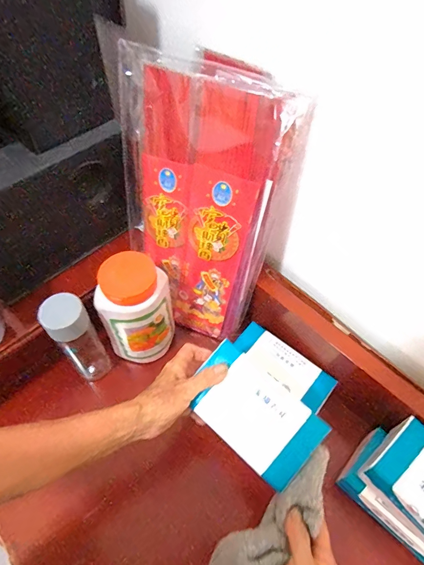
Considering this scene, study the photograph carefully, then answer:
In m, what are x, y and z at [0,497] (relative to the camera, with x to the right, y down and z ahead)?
(-0.187, 0.191, 0.336)

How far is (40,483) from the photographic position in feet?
1.167

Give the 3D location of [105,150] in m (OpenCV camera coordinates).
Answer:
(-0.144, -0.178, 0.512)

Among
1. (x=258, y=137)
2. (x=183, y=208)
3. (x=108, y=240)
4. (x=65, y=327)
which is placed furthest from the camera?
(x=108, y=240)

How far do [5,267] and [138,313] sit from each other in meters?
0.200

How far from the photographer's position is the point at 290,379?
1.822ft

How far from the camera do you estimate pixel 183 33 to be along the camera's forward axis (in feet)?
2.011

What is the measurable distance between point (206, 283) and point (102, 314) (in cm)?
16.1

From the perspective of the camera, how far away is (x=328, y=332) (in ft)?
1.827

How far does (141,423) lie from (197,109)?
1.161 ft

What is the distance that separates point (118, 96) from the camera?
1.541 feet

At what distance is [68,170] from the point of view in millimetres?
496

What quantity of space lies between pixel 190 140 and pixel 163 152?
0.045 meters

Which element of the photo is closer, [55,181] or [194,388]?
[194,388]

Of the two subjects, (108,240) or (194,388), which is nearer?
(194,388)

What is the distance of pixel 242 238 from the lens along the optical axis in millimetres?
507

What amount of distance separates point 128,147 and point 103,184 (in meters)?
0.072

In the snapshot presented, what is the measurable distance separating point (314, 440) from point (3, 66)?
543 millimetres

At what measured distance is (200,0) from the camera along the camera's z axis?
60.5 cm

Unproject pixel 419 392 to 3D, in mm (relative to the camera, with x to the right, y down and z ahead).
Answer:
(278, 146, 507)

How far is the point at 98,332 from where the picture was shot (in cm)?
60.2

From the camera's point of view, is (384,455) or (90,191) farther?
(90,191)

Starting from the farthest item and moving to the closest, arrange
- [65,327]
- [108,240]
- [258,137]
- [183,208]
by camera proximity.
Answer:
[108,240], [183,208], [65,327], [258,137]
